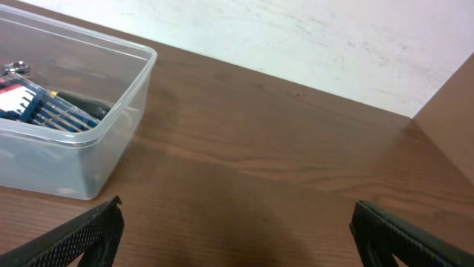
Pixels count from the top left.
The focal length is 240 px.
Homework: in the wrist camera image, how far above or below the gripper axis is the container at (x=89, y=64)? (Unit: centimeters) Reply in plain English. You need 2.2 cm up.
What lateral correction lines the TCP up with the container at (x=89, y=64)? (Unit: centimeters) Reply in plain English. Approximately 19.5 cm to the left.
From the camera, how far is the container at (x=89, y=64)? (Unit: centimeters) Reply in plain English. Somewhere near 31.9 cm.
